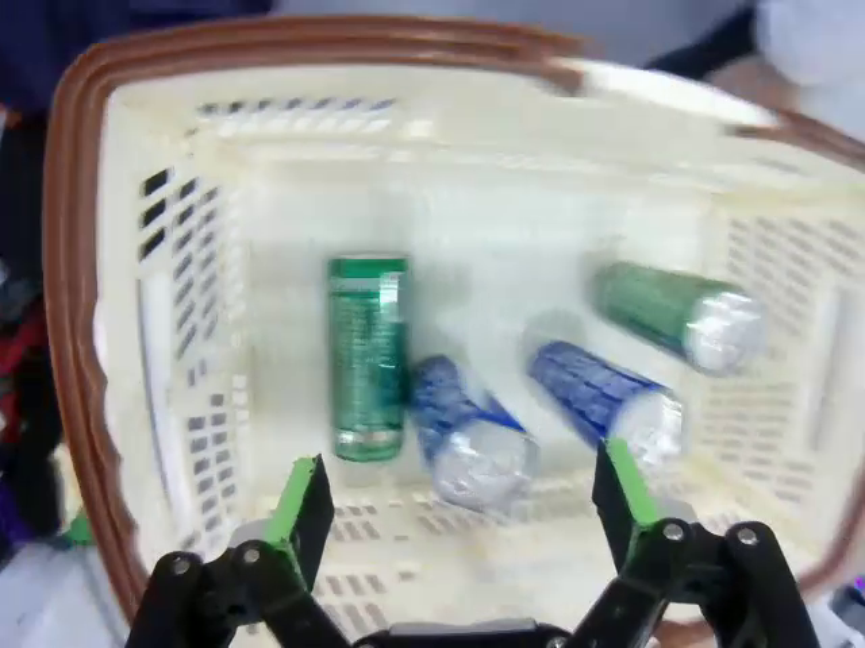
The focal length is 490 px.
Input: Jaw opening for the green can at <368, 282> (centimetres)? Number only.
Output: 4.6
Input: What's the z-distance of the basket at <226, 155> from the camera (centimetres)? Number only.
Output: 25.5
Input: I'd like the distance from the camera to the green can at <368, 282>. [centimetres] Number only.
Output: 28.5
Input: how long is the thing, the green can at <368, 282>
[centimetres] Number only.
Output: 12.9
